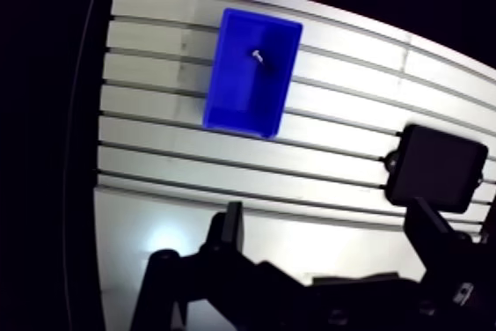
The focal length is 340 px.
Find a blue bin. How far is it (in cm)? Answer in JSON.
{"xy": [237, 104], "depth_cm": 50.0}
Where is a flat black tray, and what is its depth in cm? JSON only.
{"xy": [435, 167], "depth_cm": 57.3}
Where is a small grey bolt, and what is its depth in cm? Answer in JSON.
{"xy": [258, 58], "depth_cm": 47.0}
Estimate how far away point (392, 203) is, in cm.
57.9
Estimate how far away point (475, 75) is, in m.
0.523
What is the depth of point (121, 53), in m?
0.461
